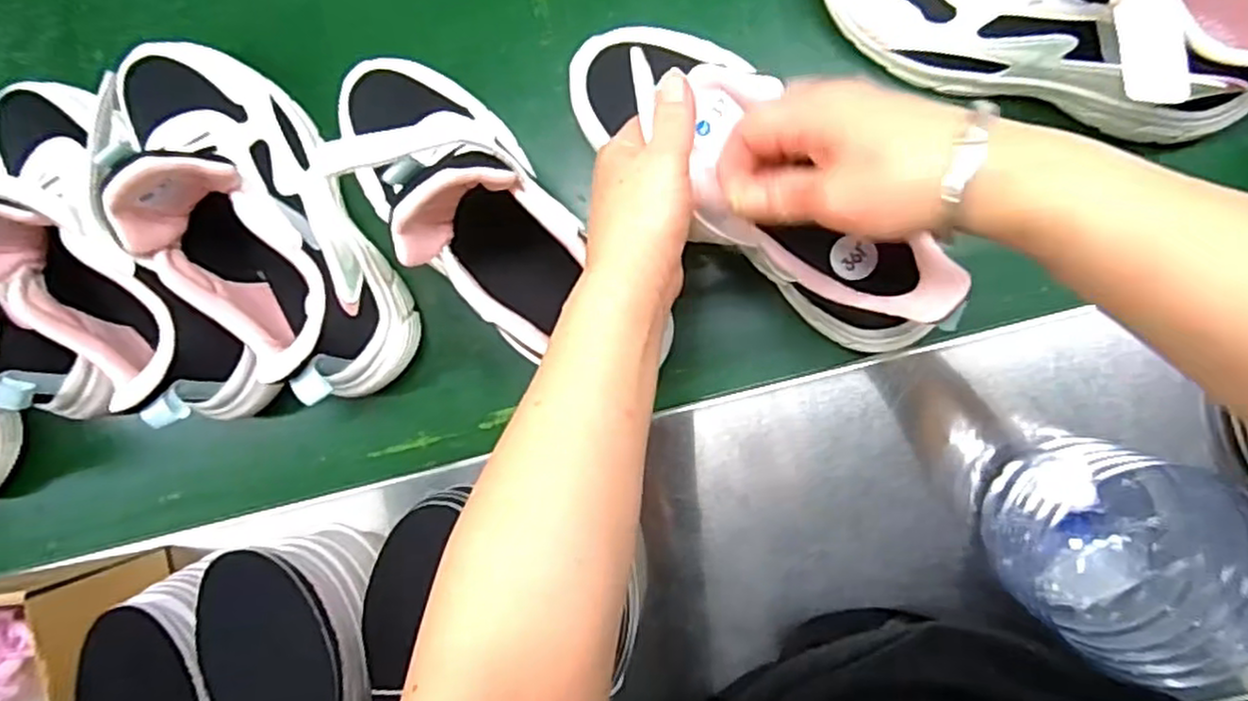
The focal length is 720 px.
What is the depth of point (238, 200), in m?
0.374
